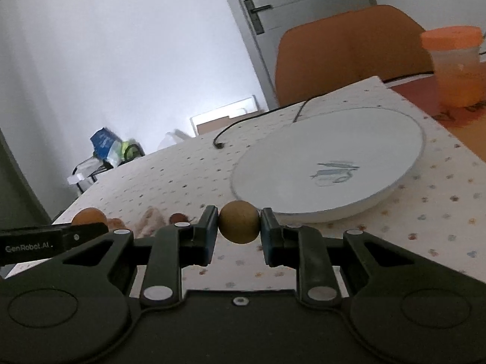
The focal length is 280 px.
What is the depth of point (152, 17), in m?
1.634
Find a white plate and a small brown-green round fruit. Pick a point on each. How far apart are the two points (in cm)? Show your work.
White plate: at (382, 194), depth ≈ 18.6 cm
Small brown-green round fruit: at (240, 221), depth ≈ 12.3 cm
Difference in the image plane ≈ 10.4 cm
Depth difference = 18.6 - 12.3 = 6.3 cm
Distance = √(difference in the image plane² + depth difference²) = √(10.4² + 6.3²) = 12.2 cm
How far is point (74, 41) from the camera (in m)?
1.740
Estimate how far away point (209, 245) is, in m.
0.102
